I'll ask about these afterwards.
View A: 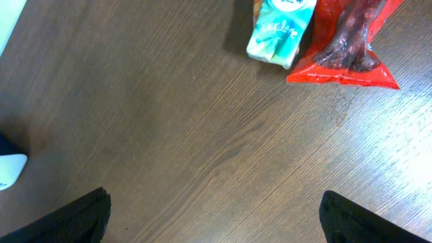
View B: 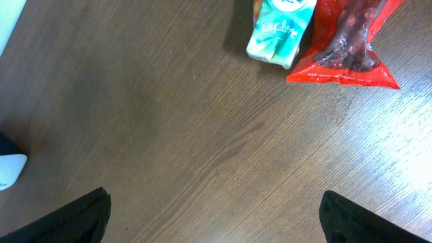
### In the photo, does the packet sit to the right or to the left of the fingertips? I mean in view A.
Right.

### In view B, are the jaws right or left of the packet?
Left.

